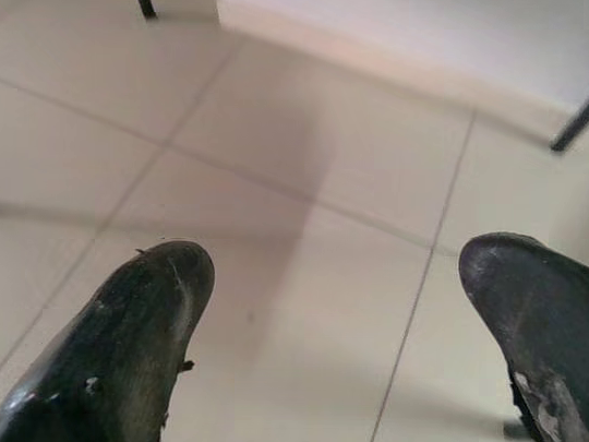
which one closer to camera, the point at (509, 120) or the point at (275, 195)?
The point at (275, 195)

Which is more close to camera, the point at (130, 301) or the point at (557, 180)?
The point at (130, 301)

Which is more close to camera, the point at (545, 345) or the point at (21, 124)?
The point at (545, 345)

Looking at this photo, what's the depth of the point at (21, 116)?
36.3 inches

